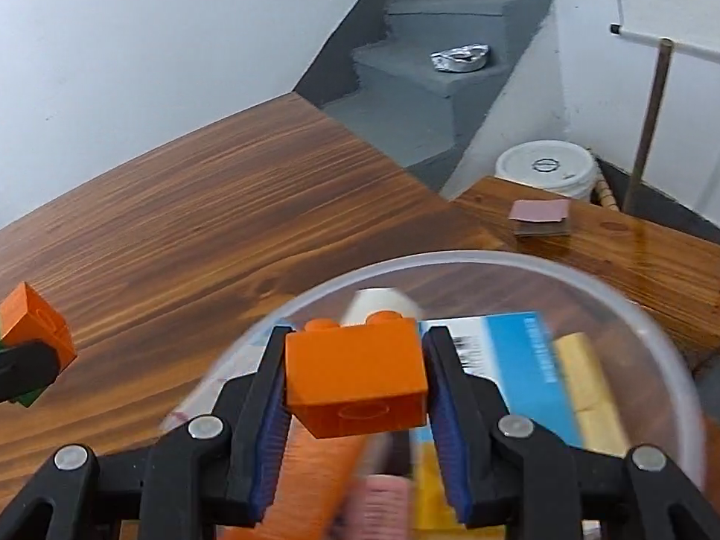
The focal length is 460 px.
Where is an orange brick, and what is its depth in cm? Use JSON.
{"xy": [348, 378], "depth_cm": 9.3}
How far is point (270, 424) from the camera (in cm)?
8.0
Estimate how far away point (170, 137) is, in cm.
190.5
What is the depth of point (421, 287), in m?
0.25
